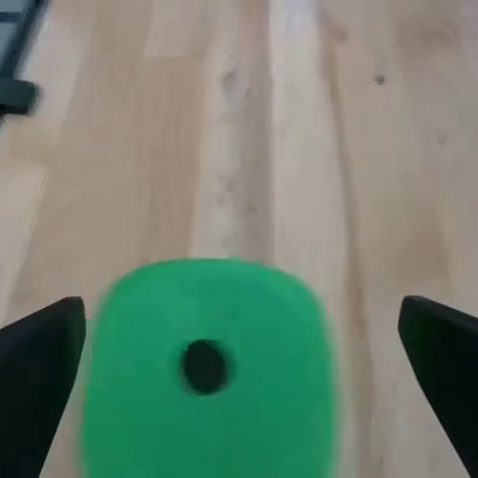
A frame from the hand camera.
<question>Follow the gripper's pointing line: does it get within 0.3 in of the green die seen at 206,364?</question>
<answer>no</answer>
